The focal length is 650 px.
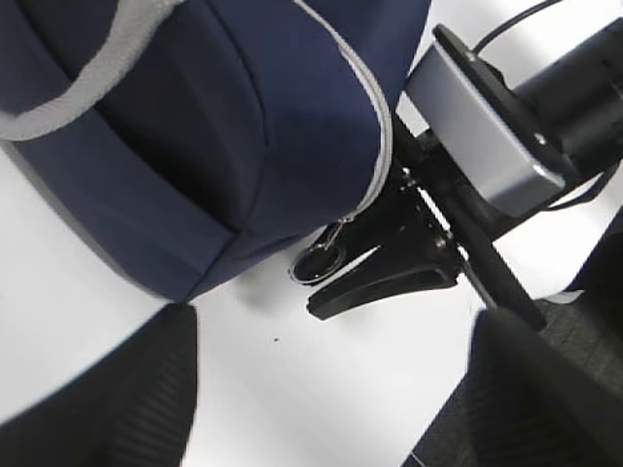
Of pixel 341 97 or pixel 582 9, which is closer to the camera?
pixel 341 97

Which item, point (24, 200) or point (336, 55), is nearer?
point (336, 55)

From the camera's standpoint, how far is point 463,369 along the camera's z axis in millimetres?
398

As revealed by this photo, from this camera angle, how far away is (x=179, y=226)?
0.891 feet

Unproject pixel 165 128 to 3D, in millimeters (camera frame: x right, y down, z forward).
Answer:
(-51, -37, 230)

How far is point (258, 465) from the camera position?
0.340m

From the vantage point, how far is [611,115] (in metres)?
0.242

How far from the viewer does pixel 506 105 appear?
23.6 cm

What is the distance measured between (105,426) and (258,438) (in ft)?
0.915

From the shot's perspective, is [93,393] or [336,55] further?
[336,55]

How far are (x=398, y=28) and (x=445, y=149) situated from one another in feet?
0.203

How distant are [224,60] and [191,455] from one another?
21.7 cm

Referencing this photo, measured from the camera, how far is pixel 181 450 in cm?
11.2

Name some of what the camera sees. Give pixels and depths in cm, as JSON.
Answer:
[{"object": "bag", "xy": [236, 99], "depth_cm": 19.2}]

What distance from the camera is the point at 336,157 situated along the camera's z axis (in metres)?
0.211

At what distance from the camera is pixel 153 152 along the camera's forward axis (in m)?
0.247

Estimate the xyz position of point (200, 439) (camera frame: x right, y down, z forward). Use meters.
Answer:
(-0.055, 0.102, 0.334)

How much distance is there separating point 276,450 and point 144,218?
143mm
